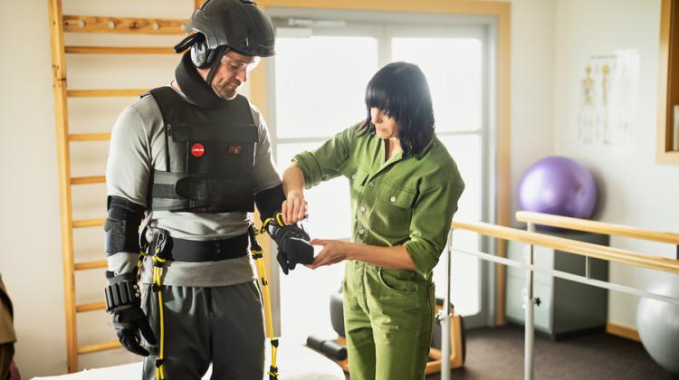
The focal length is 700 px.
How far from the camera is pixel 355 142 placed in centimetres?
225

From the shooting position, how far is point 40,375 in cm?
354

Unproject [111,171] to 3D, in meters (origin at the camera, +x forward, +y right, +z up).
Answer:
(1.80, -0.59, 0.05)

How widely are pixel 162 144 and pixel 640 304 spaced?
10.4 ft

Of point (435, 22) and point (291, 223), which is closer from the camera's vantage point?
point (291, 223)

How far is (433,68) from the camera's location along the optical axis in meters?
4.70

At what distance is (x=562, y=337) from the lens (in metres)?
4.59

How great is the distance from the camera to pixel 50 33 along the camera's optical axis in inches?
134

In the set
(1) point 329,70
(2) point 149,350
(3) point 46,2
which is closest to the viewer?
(2) point 149,350

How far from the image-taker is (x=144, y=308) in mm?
1872

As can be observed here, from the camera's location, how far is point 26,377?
3.50 m

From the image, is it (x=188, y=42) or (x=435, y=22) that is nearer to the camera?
(x=188, y=42)

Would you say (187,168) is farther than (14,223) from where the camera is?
No

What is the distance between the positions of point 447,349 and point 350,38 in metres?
2.13

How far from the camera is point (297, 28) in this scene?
403cm

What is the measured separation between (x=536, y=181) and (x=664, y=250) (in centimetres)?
88

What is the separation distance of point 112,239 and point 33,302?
79.2 inches

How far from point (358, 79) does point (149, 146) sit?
2717 mm

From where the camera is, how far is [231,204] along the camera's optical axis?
74.9 inches

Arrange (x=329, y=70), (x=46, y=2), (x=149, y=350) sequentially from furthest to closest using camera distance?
(x=329, y=70) > (x=46, y=2) > (x=149, y=350)

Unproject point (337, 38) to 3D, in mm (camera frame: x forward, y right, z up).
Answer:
(4297, -14, 937)

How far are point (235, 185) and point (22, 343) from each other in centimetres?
221

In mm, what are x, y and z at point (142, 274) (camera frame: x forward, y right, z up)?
(1904, -539, -232)
